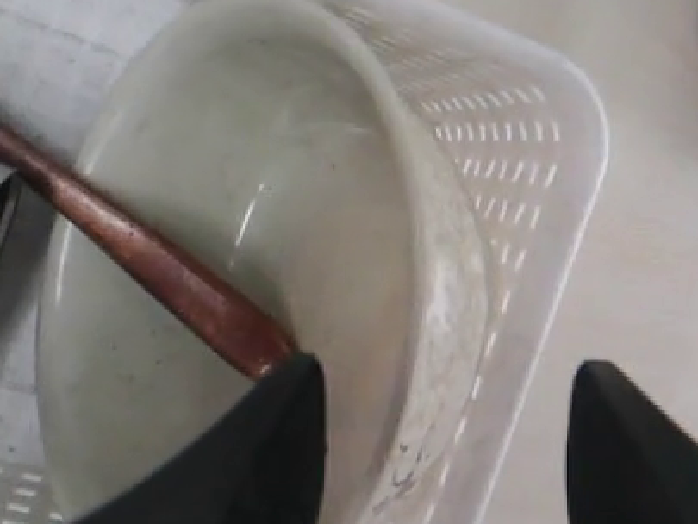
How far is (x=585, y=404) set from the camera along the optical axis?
108 millimetres

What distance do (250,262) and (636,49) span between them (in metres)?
0.14

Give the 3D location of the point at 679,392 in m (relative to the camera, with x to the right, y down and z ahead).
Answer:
(0.109, 0.043, 0.277)

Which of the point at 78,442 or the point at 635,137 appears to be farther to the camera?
the point at 635,137

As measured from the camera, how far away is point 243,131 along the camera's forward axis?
0.21m

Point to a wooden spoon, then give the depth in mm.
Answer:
(137, 242), 207 mm

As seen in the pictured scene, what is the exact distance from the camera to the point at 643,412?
10.0 centimetres

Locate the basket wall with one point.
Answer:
(540, 171)

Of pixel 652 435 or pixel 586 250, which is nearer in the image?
pixel 652 435

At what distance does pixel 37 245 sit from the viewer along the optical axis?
0.23 m

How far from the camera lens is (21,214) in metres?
0.23

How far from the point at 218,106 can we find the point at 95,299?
2.31 inches

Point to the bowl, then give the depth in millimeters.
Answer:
[223, 259], 220 millimeters

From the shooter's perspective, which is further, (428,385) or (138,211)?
(138,211)

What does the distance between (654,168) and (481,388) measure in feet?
0.41

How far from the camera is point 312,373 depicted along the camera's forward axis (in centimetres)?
11.8

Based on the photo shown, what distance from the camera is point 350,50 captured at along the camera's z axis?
160 mm

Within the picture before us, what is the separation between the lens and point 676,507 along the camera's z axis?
0.08 m

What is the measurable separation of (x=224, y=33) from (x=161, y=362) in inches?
3.42

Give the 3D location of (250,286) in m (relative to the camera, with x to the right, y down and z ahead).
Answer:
(-0.024, 0.006, 0.217)
